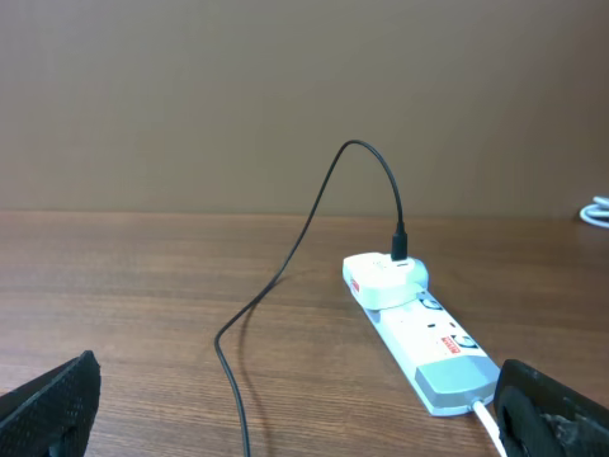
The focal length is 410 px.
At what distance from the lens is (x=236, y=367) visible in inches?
13.77

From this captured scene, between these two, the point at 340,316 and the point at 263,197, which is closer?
the point at 340,316

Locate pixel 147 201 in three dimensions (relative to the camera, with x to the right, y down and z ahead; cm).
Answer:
(-25.4, -4.4, 66.3)

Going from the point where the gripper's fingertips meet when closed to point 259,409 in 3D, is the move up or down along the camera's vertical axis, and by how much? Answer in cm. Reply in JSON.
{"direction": "down", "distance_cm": 10.2}

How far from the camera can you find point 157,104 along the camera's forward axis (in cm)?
59.1

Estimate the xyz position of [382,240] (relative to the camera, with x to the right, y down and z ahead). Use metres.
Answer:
(0.103, 0.016, 0.547)

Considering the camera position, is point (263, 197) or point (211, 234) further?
point (263, 197)

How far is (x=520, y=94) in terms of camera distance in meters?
0.528

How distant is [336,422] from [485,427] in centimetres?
10.1

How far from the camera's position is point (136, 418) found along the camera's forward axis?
30.6 centimetres

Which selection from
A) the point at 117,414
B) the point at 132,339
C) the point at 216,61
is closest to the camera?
the point at 117,414

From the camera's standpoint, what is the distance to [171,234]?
0.591m

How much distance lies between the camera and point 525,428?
8.3cm

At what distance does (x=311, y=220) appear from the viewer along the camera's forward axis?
610 millimetres

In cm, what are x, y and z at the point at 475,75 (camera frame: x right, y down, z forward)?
(21.7, -19.5, 52.5)

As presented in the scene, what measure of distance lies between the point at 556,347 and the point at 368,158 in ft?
1.093

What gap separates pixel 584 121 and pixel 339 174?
1.065 ft

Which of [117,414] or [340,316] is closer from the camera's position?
[117,414]

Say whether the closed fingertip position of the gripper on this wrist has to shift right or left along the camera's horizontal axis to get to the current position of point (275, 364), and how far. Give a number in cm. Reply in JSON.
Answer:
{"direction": "left", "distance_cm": 2.3}

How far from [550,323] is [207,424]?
31.9cm

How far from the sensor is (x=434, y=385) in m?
0.296

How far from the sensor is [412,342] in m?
0.334

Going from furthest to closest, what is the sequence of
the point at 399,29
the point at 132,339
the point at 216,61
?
the point at 216,61
the point at 399,29
the point at 132,339

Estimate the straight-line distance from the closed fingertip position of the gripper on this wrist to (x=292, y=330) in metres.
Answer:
0.302

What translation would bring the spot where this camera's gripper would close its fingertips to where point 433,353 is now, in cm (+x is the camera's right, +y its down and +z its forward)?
(10.1, 6.2, 22.5)

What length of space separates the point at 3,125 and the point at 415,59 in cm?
63.0

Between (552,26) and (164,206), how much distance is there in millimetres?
588
